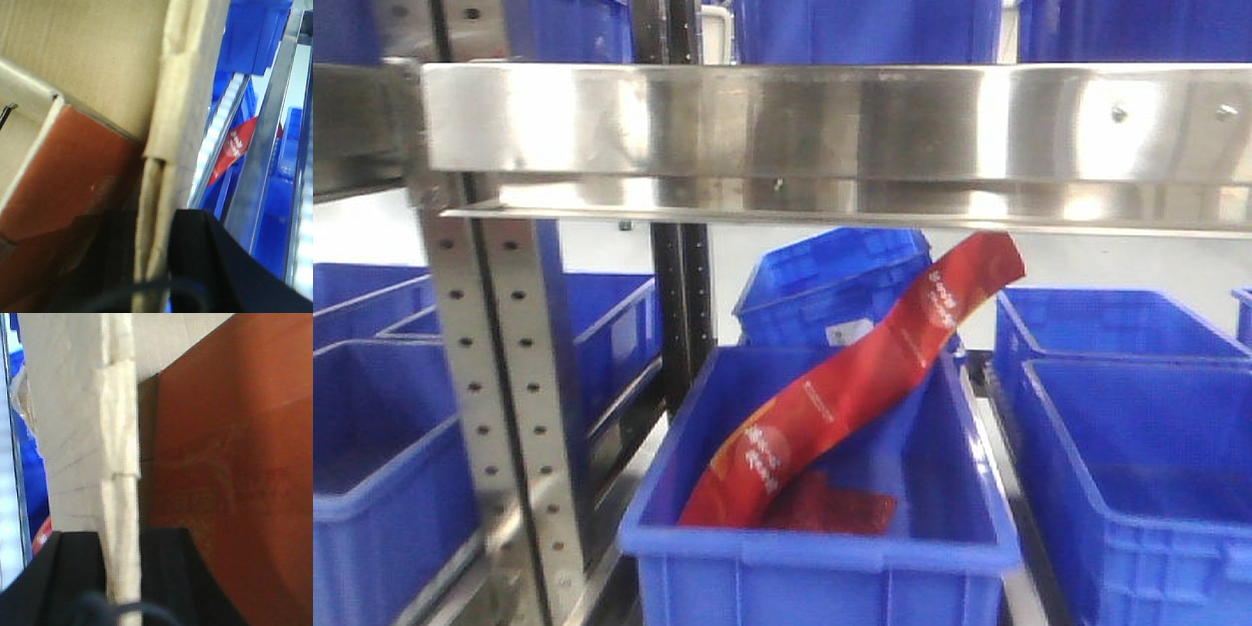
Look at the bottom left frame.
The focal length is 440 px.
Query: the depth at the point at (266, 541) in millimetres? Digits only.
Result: 169
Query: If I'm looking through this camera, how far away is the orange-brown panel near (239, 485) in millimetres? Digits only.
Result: 189
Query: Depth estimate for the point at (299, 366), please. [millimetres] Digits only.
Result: 152
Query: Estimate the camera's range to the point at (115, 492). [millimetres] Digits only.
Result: 86
